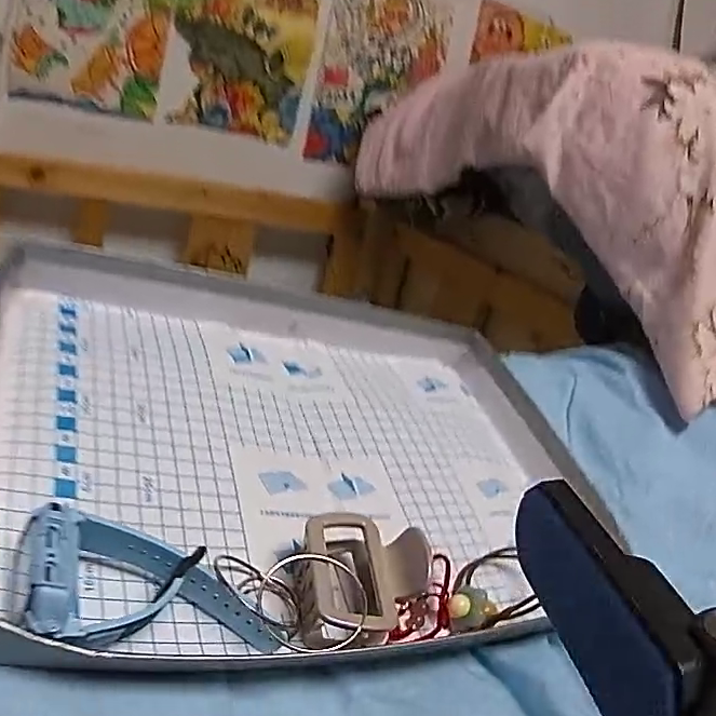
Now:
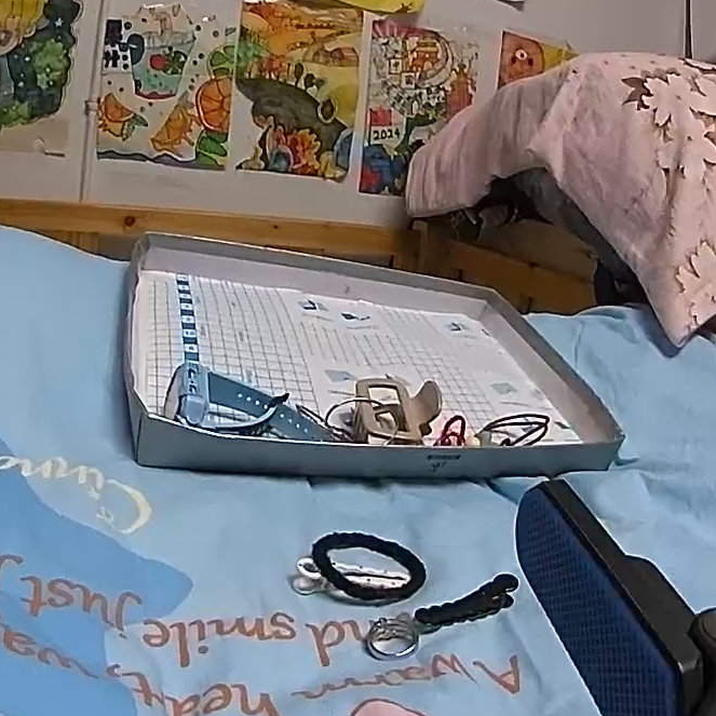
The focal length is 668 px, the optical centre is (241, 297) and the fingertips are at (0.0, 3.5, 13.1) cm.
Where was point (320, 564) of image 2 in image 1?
out of view
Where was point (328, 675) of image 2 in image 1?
out of view
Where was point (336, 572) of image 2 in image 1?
out of view
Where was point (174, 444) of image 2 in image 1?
[25, 649]
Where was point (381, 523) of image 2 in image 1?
out of view
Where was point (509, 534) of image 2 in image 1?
out of view
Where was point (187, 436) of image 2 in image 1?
[41, 648]
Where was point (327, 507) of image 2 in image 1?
out of view
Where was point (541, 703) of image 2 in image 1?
out of view
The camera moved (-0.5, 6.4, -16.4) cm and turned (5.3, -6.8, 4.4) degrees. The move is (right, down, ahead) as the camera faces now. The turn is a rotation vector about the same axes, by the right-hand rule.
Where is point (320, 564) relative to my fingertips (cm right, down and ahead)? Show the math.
In image 1: out of view, so can't triangulate
Depth ~ 28.1 cm
Right of the camera ~ 3.5 cm
Down from the camera ~ 12.0 cm
Offset = (right, down, depth) - fingertips = (3.5, 12.0, 28.1) - (0.0, 3.5, 13.1) = (3.5, 8.5, 15.0) cm
Would the fingertips close on that exact spot? no
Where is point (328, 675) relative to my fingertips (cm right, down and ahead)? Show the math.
In image 1: out of view, so can't triangulate
Depth ~ 22.2 cm
Right of the camera ~ 3.3 cm
Down from the camera ~ 14.3 cm
Offset = (right, down, depth) - fingertips = (3.3, 14.3, 22.2) - (0.0, 3.5, 13.1) = (3.3, 10.8, 9.1) cm
Would the fingertips close on that exact spot? no
